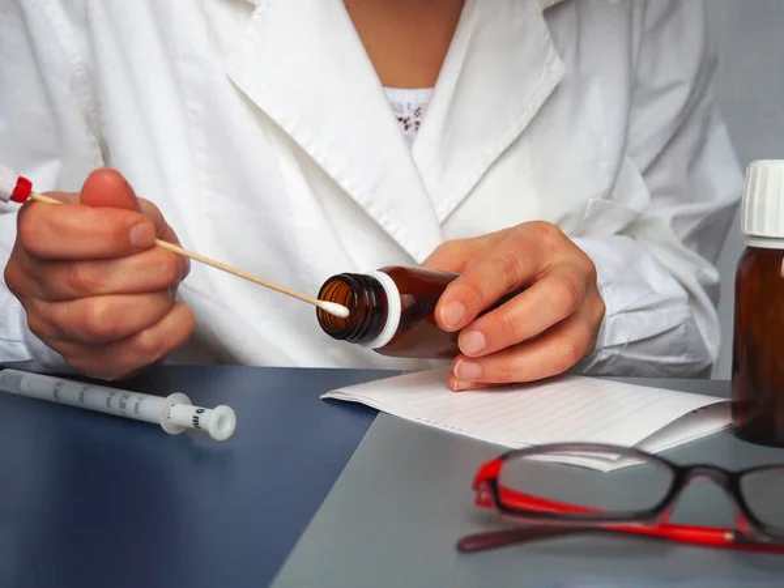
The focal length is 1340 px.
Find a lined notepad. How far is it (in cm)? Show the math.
Location: (549, 412)
Edges: (322, 396), (729, 420)
Apparent size = sqrt((729 - 322)**2 + (420 - 396)**2) = 408 px
Actual size ~ 15.2 cm
Distance from the camera = focal length * actual size / apparent size = 1340 * 15.2 / 408 = 49.9 cm
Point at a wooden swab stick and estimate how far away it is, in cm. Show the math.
Location: (234, 271)
Edges: (30, 195), (346, 315)
Apparent size = sqrt((346 - 30)**2 + (315 - 195)**2) = 338 px
Actual size ~ 12.2 cm
Distance from the camera = focal length * actual size / apparent size = 1340 * 12.2 / 338 = 48.4 cm
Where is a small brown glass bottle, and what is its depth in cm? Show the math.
Location: (390, 311)
Edges: (319, 297), (456, 333)
Apparent size = sqrt((456 - 319)**2 + (333 - 297)**2) = 142 px
Actual size ~ 5.3 cm
Distance from the camera = focal length * actual size / apparent size = 1340 * 5.3 / 142 = 50.0 cm
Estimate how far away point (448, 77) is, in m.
0.67
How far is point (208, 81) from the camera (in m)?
0.64
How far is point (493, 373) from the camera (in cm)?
52.5
